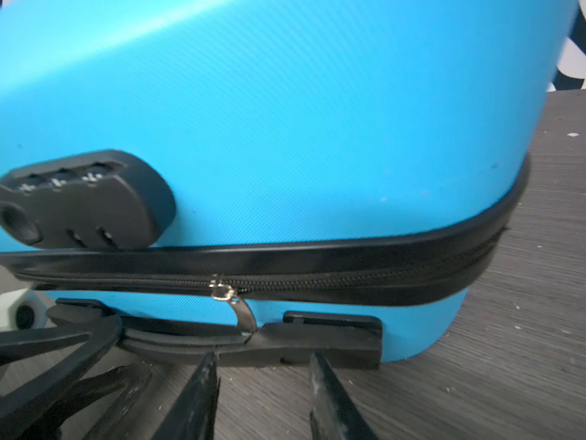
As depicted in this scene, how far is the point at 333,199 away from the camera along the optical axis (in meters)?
0.079

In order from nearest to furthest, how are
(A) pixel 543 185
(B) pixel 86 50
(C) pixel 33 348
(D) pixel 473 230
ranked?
(B) pixel 86 50 → (D) pixel 473 230 → (C) pixel 33 348 → (A) pixel 543 185

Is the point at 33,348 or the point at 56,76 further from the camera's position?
the point at 33,348

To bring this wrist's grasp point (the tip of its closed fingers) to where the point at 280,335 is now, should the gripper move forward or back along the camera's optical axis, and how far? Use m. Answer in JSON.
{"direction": "forward", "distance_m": 0.026}

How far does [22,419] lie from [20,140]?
11.2 cm

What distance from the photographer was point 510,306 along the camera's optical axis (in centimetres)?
17.9

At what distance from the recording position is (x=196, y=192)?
0.082 metres

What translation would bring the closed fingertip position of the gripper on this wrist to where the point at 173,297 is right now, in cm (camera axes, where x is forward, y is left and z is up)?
(3.0, 5.1, 1.3)

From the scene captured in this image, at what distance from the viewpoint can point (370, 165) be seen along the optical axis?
0.072 meters

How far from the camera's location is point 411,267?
91 mm

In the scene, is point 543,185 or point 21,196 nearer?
point 21,196

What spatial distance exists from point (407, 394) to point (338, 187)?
14.1 centimetres

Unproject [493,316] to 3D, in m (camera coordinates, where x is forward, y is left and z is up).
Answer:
(0.176, -0.128, -0.059)

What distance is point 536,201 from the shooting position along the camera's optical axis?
23.7 centimetres

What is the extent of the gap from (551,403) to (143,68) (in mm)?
227

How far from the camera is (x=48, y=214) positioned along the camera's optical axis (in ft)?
0.267

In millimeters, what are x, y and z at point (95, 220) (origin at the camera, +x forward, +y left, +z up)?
(79, 70, 0)

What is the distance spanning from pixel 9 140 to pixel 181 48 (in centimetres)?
7.9

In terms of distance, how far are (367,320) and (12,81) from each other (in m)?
0.155

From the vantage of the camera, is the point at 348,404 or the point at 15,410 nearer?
the point at 348,404

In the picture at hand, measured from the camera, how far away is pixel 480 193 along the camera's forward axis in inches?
3.19

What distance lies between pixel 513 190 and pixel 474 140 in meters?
0.032

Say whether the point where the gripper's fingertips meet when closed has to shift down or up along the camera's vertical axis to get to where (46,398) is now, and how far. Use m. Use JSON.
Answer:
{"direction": "down", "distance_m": 0.027}

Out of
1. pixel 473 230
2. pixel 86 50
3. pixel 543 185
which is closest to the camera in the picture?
pixel 86 50

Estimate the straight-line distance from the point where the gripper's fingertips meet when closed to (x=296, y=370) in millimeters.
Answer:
92

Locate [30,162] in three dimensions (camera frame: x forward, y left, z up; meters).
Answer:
(0.082, 0.100, 0.021)

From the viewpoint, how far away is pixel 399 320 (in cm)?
11.9
